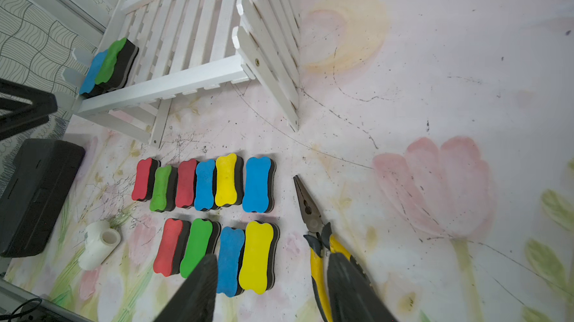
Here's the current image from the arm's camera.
Prompt: Does the blue eraser @ 233,236 lie left or right of the jaws?
Response: left

Prompt: Where does the pliers sit laterally compared with the fingertips? Roughly is fine. Say it as you would aloud.
Response: fifty-six millimetres to the right

Prompt: In which direction and by how much should the end effector translate sideways to align with the small block @ 147,165? Roughly is fine. Say it as you would aloud.
Response: two hundred twenty-six millimetres to the left

Prompt: Work out where to send the fingers, relative to themselves, to reach the green eraser @ 106,69. Roughly is fine. Say it as you would aloud.
Response: two hundred twenty-two millimetres to the left, forty millimetres up, two hundred thirty-six millimetres forward

Prompt: Checking: how far is the blue eraser @ 233,236 from my camera right now? Roughly is fine. Say it as you would aloud.
Response: two hundred eighty millimetres

Prompt: How far ahead along the tool axis is the pliers from the TCP? Roughly is fine. Say it as you would aloud.
Response: one hundred ten millimetres

